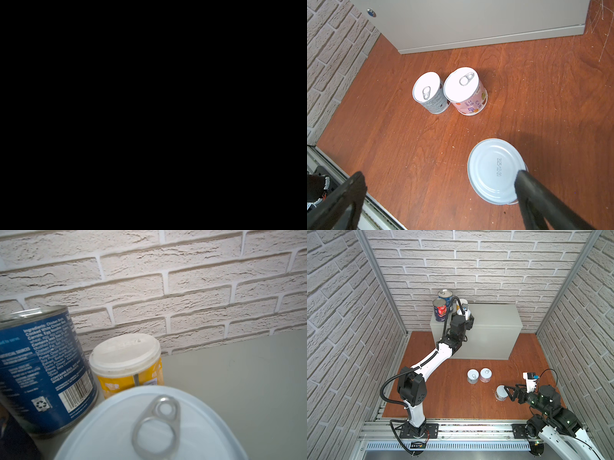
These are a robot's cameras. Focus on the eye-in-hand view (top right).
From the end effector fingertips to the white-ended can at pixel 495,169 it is fourteen centimetres.
